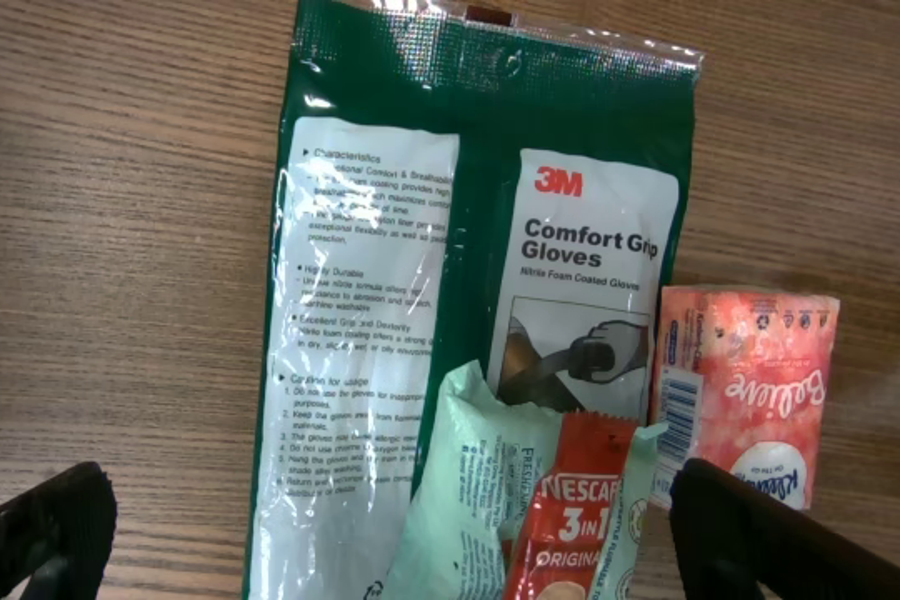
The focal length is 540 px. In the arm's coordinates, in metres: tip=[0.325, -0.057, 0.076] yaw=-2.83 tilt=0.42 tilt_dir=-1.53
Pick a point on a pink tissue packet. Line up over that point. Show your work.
Pink tissue packet: at (745, 340)
Going straight down, the gripper lands at: (363, 399)
Error right in the picture ≈ 0.116 m
Error up in the picture ≈ 0.020 m
Picture right, in the arm's axes = (cos(yaw), sin(yaw)) = (cos(-2.83), sin(-2.83)) = (-0.952, -0.307)
Picture up, in the arm's axes = (-sin(yaw), cos(yaw)) = (0.307, -0.952)
Move = error right × picture right + error up × picture up = 0.116 × (-0.952, -0.307) + 0.020 × (0.307, -0.952) = (-0.104, -0.055) m
New position = tip + move = (0.325, -0.057) + (-0.104, -0.055) = (0.221, -0.112) m
Distance to move = √((-0.104)² + (-0.055)²) = 0.118 m
Lined up before moving (within 0.02 m)? 0.118 ≥ 0.02, so no
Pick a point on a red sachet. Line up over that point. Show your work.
Red sachet: at (567, 519)
Going straight down, the gripper lands at: (363, 399)
Error right in the picture ≈ 0.047 m
Error up in the picture ≈ -0.020 m
Picture right, in the arm's axes = (cos(yaw), sin(yaw)) = (cos(-2.83), sin(-2.83)) = (-0.952, -0.307)
Picture up, in the arm's axes = (-sin(yaw), cos(yaw)) = (0.307, -0.952)
Move = error right × picture right + error up × picture up = 0.047 × (-0.952, -0.307) + (-0.020) × (0.307, -0.952) = (-0.051, 0.005) m
New position = tip + move = (0.325, -0.057) + (-0.051, 0.005) = (0.274, -0.052) m
Distance to move = √((-0.051)² + 0.005²) = 0.051 m
Lined up before moving (within 0.02 m)? 0.051 ≥ 0.02, so no
